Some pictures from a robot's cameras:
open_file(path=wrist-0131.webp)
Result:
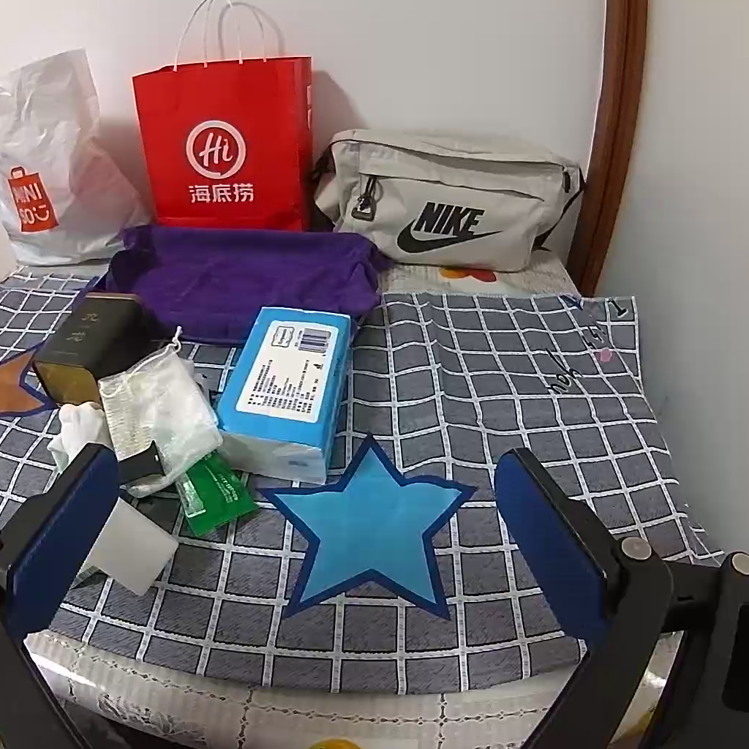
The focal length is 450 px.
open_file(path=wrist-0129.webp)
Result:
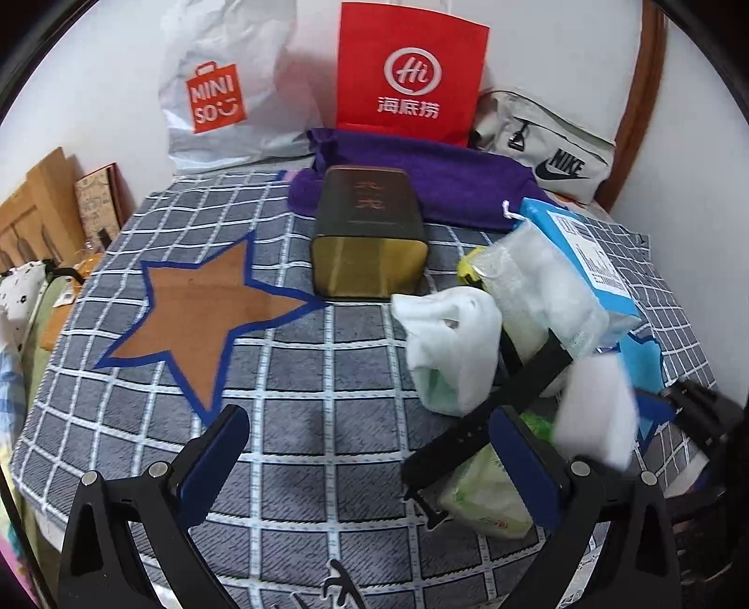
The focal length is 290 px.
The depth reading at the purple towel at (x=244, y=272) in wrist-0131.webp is 602 millimeters.
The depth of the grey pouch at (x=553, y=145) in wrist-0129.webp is 367 millimeters.
